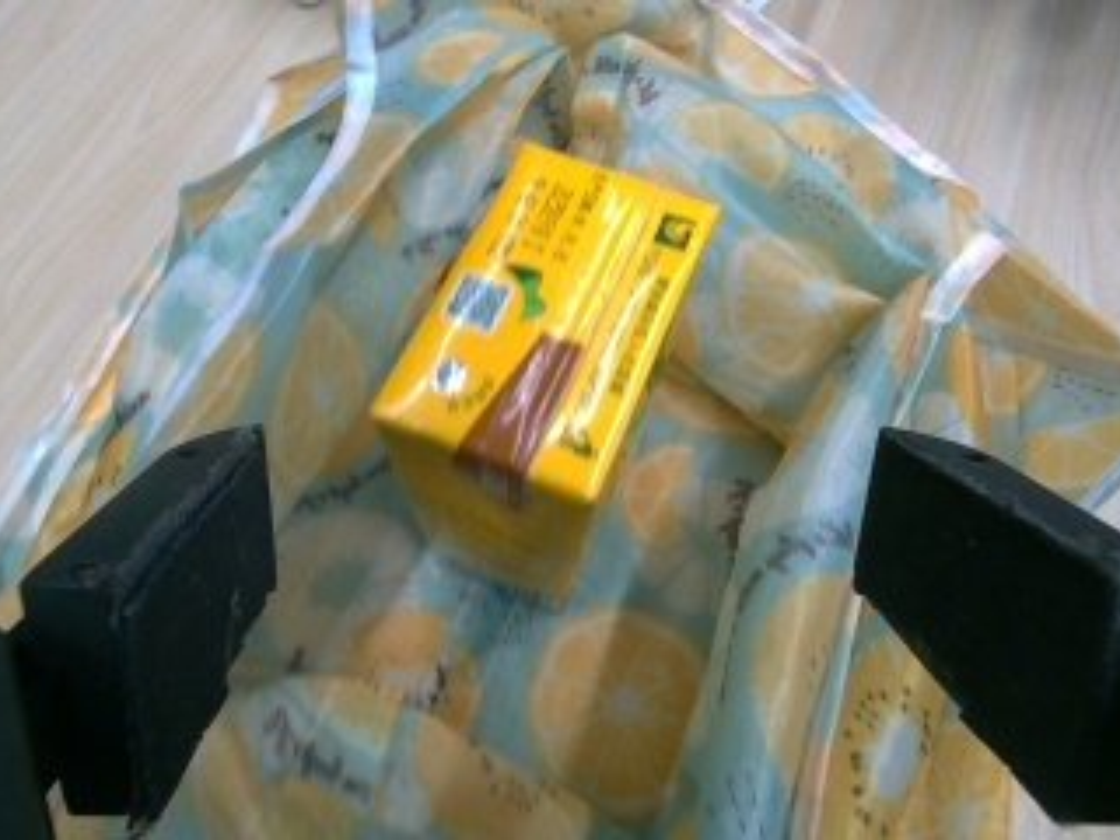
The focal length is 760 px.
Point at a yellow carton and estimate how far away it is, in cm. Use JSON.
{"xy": [512, 393], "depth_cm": 12.5}
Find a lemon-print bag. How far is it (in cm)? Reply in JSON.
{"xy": [498, 740], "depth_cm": 19.9}
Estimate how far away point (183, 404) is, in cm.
16.3
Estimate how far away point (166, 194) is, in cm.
28.4
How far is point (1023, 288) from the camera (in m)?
0.196
